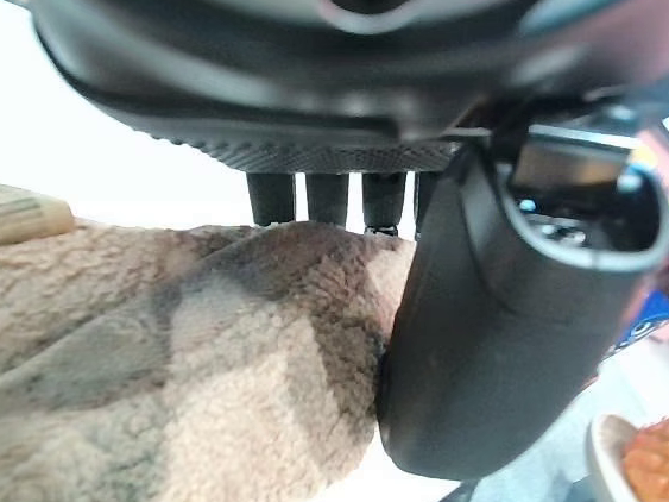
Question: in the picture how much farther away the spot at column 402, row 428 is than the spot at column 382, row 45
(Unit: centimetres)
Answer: 3.2 cm

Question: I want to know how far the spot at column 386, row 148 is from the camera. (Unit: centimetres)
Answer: 7.2 cm

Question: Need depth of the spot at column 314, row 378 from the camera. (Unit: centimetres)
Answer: 8.3 cm

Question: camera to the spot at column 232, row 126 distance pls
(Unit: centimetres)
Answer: 6.2 cm

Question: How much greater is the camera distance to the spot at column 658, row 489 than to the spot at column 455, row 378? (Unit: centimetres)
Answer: 20.8 cm

